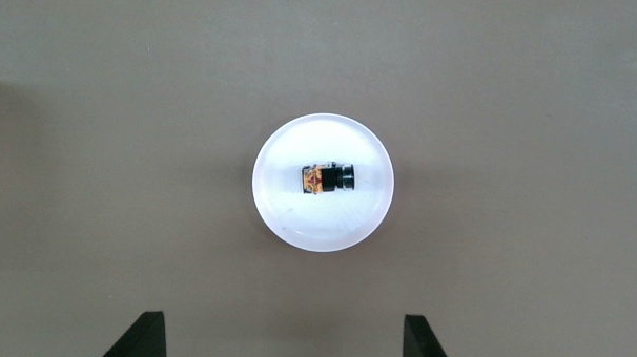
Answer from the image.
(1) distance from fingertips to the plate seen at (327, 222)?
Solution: 16 inches
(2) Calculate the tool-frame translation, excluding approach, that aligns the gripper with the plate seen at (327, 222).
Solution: 1 inch to the right and 2 inches down
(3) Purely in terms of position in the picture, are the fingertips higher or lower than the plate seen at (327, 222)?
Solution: lower
